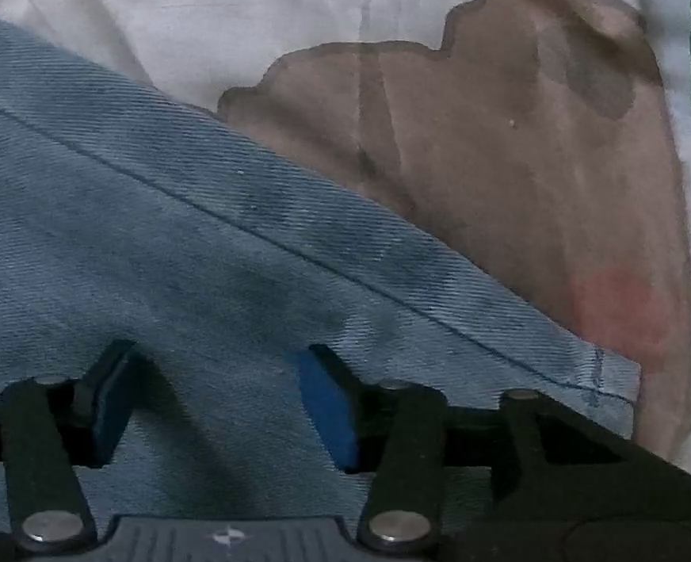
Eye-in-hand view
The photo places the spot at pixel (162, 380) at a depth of 14 cm.
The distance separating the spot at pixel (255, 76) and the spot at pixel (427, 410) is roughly 9 cm.
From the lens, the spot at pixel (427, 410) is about 9 cm away.
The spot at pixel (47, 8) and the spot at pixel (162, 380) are 11 cm apart.
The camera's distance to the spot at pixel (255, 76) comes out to 14 cm.
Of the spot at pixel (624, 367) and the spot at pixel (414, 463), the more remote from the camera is the spot at pixel (624, 367).
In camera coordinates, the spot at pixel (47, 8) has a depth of 14 cm.
